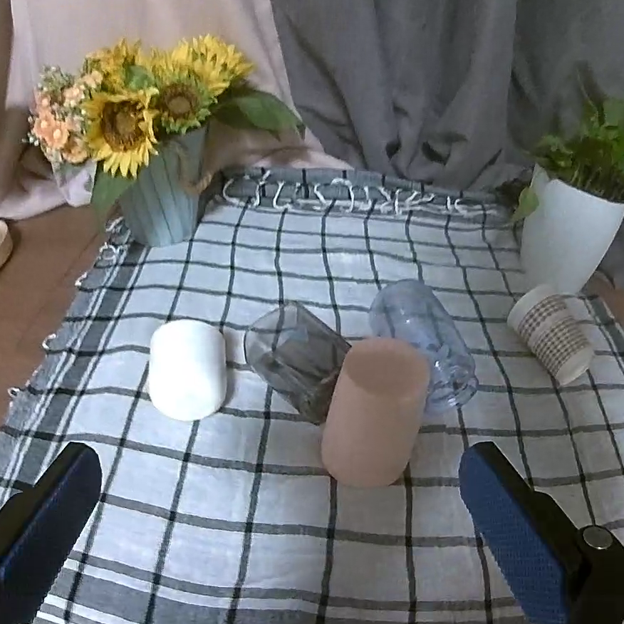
If the robot picked up the pink cup at pixel (373, 419) and set it down at the sunflower vase, would the object move farther from the camera or closer to the camera?

Farther.

quick one: does the patterned paper cup at pixel (550, 332) move right or left to get to the sunflower vase?

Left.

The pink cup at pixel (373, 419) stays where it is. Does the white cup at pixel (188, 369) need to be moved left or right to reach it?

Right.

In the displayed image, does the pink cup at pixel (373, 419) lie down or up relative to the checked cloth at pixel (256, 521)?

Up.

Moving the pink cup at pixel (373, 419) so it sits at the white potted plant: farther from the camera, or closer to the camera?

Farther.

With respect to the camera, is the checked cloth at pixel (256, 521) moved farther or closer when it's brought to the sunflower vase?

Farther.

